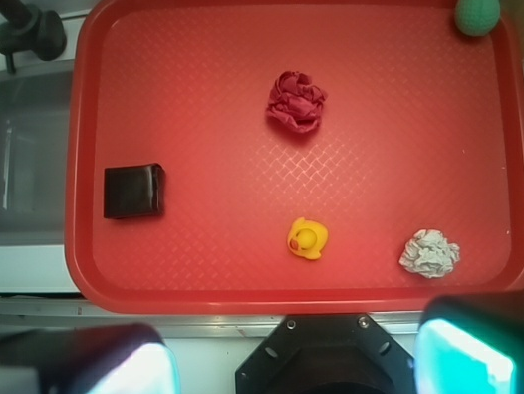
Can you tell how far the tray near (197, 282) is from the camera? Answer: About 28.6 centimetres
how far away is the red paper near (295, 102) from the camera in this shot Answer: About 27.9 centimetres
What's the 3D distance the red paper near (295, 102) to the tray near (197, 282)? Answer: About 17.7 centimetres
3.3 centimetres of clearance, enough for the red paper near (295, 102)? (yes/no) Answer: No
